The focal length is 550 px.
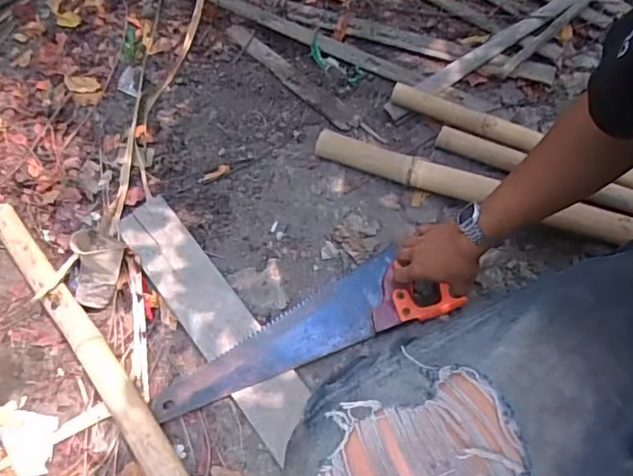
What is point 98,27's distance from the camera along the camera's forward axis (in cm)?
114.0

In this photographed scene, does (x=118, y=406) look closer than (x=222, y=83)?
Yes

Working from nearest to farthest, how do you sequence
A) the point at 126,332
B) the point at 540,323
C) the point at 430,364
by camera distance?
the point at 430,364 < the point at 540,323 < the point at 126,332

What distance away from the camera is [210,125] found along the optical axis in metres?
1.037

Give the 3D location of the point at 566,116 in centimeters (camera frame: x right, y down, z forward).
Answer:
(24.9, -12.0, 54.3)

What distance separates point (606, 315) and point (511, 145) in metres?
0.631

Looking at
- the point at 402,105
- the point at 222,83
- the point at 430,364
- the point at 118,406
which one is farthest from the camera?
the point at 222,83

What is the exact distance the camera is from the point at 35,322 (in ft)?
2.979

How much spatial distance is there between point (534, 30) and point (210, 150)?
639mm

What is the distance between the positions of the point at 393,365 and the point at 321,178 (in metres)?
0.665

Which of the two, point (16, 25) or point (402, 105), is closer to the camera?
point (402, 105)

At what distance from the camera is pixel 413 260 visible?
29.29 inches

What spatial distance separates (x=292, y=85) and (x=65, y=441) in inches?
28.37

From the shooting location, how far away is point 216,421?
2.678 feet

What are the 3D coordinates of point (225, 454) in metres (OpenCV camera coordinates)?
(-0.133, 0.316, 0.798)

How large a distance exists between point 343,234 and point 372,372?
605 mm

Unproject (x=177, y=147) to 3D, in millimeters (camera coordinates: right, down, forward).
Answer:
(-262, -170, 1033)

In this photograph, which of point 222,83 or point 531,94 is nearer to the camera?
point 531,94

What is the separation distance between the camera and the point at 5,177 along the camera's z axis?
3.296 feet

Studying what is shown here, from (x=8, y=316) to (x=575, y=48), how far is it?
3.636 feet

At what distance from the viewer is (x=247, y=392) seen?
2.638 feet

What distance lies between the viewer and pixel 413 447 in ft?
0.833

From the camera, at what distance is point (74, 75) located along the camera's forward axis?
3.596 feet
